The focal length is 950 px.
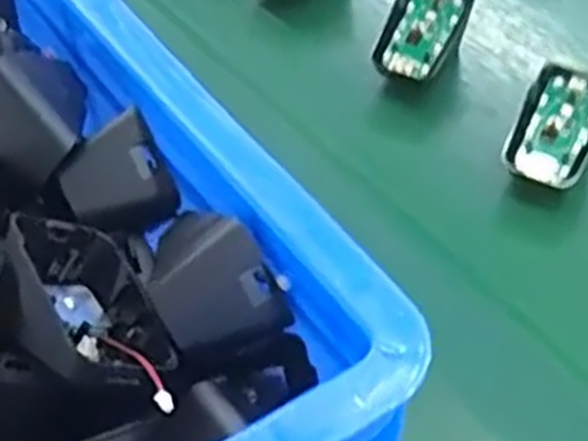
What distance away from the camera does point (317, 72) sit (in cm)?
61.4

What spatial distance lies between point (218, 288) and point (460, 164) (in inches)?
11.03

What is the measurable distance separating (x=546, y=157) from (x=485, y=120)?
0.073m

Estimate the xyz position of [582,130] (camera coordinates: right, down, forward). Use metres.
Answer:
(0.156, -0.048, 0.513)

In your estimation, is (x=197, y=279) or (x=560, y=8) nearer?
(x=197, y=279)

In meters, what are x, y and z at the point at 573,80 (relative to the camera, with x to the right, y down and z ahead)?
(0.154, -0.076, 0.525)

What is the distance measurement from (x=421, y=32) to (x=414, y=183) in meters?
0.090

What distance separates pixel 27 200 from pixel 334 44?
0.302 metres

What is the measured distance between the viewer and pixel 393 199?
0.564 meters

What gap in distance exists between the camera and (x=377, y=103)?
59.1 centimetres

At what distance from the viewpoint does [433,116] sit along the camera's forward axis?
58.1 centimetres

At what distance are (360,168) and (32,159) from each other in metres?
0.250

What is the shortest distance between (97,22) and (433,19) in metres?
0.245

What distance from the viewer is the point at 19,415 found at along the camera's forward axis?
320 mm

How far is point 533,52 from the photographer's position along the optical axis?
1.977 feet

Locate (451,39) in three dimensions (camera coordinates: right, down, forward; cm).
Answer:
(9.7, -11.0, 58.7)

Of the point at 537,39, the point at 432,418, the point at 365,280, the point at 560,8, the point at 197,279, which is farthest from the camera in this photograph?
the point at 560,8

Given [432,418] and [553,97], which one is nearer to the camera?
[432,418]

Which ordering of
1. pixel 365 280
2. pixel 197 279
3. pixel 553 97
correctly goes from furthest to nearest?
pixel 553 97
pixel 197 279
pixel 365 280

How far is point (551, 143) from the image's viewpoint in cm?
51.4

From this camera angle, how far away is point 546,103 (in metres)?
0.523

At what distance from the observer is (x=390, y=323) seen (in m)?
0.281
